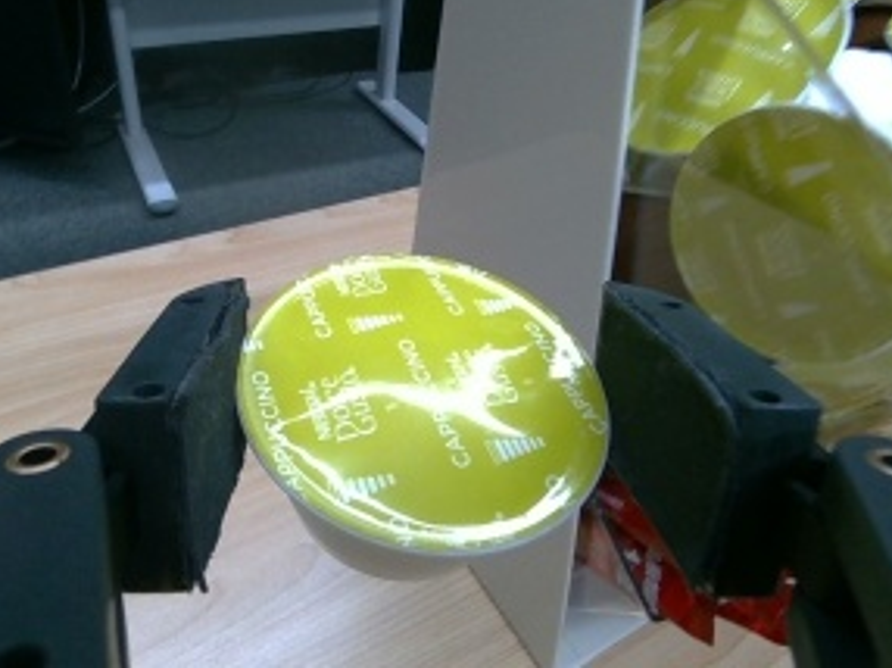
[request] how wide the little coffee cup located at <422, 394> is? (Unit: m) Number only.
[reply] 0.05
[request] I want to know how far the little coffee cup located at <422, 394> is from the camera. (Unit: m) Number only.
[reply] 0.09
